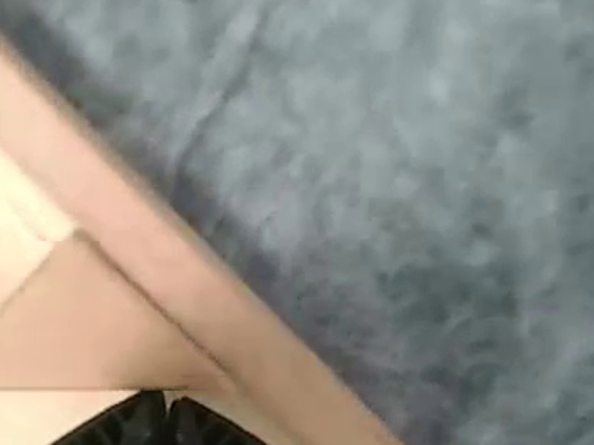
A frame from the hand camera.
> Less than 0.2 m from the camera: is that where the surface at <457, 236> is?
yep
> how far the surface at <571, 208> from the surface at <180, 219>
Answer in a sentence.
That's roughly 0.060 m.
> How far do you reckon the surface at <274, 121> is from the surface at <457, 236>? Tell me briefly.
~0.034 m
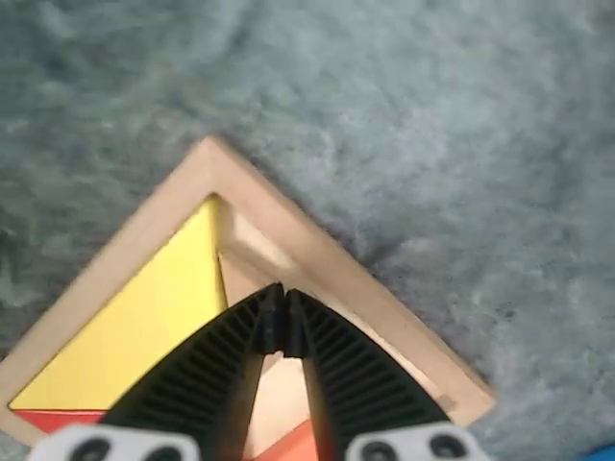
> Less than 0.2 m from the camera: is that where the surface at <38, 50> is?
yep
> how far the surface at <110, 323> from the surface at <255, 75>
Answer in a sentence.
That's roughly 0.080 m.
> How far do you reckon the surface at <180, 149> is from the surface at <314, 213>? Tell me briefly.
~0.038 m
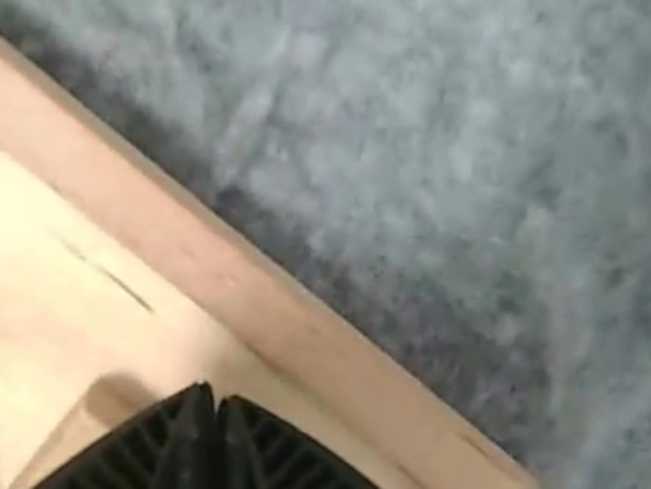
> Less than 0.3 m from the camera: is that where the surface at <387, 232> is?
yep
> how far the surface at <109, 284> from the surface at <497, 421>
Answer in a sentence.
That's roughly 0.064 m.
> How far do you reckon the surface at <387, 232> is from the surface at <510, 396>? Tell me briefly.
~0.033 m
